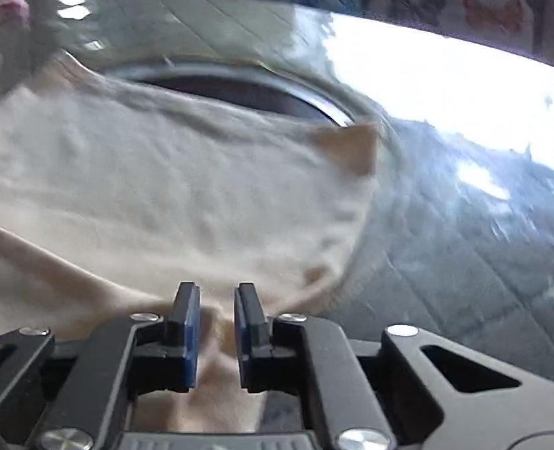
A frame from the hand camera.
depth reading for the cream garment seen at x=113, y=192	290 millimeters
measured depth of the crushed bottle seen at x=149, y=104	not visible
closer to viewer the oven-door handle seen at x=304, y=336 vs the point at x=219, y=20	can't see any oven-door handle
